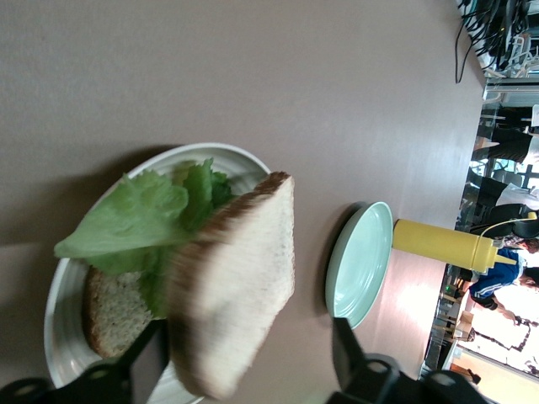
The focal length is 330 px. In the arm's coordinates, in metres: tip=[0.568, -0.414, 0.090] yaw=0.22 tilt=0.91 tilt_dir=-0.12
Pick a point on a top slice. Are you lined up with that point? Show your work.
Top slice: at (236, 282)
Spot straight below the gripper: (244, 324)
Error right in the picture ≈ -0.002 m
Error up in the picture ≈ 0.025 m
Picture right, in the arm's axes = (cos(yaw), sin(yaw)) = (cos(0.22), sin(0.22)) = (0.976, 0.218)
Picture up, in the arm's axes = (-sin(yaw), cos(yaw)) = (-0.218, 0.976)
Move = error right × picture right + error up × picture up = -0.002 × (0.976, 0.218) + 0.025 × (-0.218, 0.976) = (-0.007, 0.024) m
New position = tip + move = (0.568, -0.414) + (-0.007, 0.024) = (0.561, -0.390) m
Distance to move = √((-0.007)² + 0.024²) = 0.025 m
Lined up (within 0.02 m)? 0.025 ≥ 0.02, so no
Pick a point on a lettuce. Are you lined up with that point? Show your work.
Lettuce: at (144, 215)
Spot straight below the gripper: (244, 324)
Error right in the picture ≈ -0.017 m
Error up in the picture ≈ 0.054 m
Picture right, in the arm's axes = (cos(yaw), sin(yaw)) = (cos(0.22), sin(0.22)) = (0.976, 0.218)
Picture up, in the arm's axes = (-sin(yaw), cos(yaw)) = (-0.218, 0.976)
Move = error right × picture right + error up × picture up = -0.017 × (0.976, 0.218) + 0.054 × (-0.218, 0.976) = (-0.028, 0.049) m
New position = tip + move = (0.568, -0.414) + (-0.028, 0.049) = (0.540, -0.365) m
Distance to move = √((-0.028)² + 0.049²) = 0.056 m
Lined up (within 0.02 m)? 0.056 ≥ 0.02, so no
